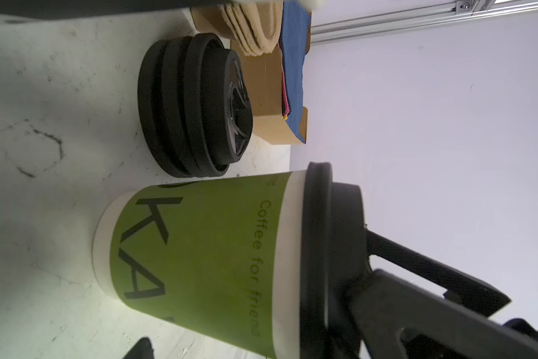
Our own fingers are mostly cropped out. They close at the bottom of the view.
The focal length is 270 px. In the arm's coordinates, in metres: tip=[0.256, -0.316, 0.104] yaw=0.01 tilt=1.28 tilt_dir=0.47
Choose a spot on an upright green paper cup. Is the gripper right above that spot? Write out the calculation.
Upright green paper cup: pixel (200, 263)
Where the gripper would land: (245, 353)
Gap right in the picture ≈ 0.003 m
Gap up in the picture ≈ 0.028 m
Picture right, in the arm's axes = (cos(yaw), sin(yaw)) = (cos(0.01), sin(0.01)) = (1.000, 0.010)
Picture up, in the arm's axes = (-sin(yaw), cos(yaw)) = (-0.010, 1.000)
Move = gap right × picture right + gap up × picture up = 0.003 × (1.000, 0.010) + 0.028 × (-0.010, 1.000) = (0.003, 0.028) m
Target = tip + move = (0.256, -0.316) + (0.003, 0.028) = (0.259, -0.288) m
Length of the move = √(0.003² + 0.028²) = 0.028 m
Lined up (within 0.02 m)? 0.028 ≥ 0.02, so no
